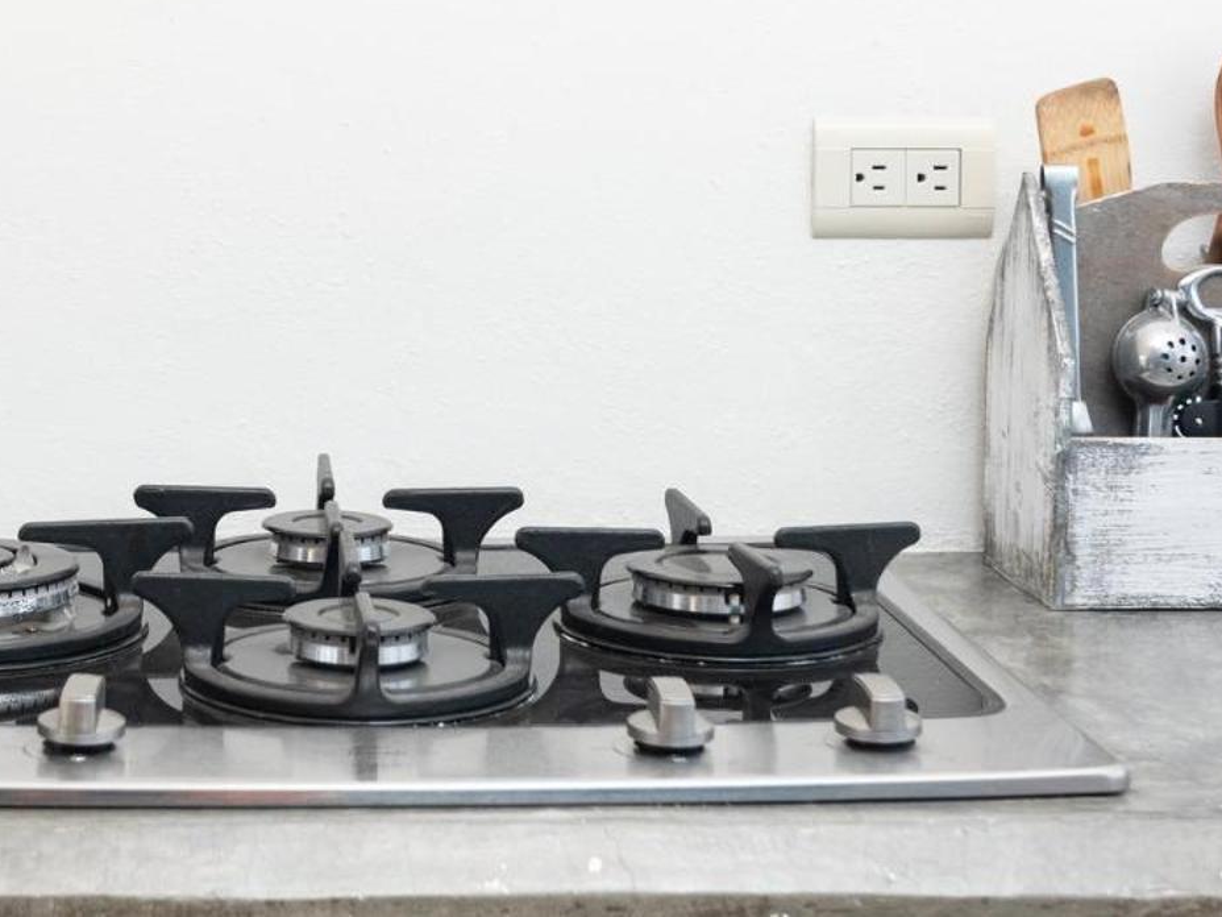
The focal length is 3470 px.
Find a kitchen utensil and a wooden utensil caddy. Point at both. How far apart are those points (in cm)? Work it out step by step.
Kitchen utensil: at (1068, 274), depth ≈ 196.7 cm
Wooden utensil caddy: at (1213, 482), depth ≈ 190.8 cm
Offset across the image ≈ 12.9 cm
Depth offset = 196.7 − 190.8 = 5.9 cm
Total distance = √(offset across the image² + depth offset²) = √(12.9² + 5.9²) = 14.2 cm
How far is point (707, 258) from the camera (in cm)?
210.2
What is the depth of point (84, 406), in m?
2.07
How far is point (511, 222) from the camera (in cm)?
209.2
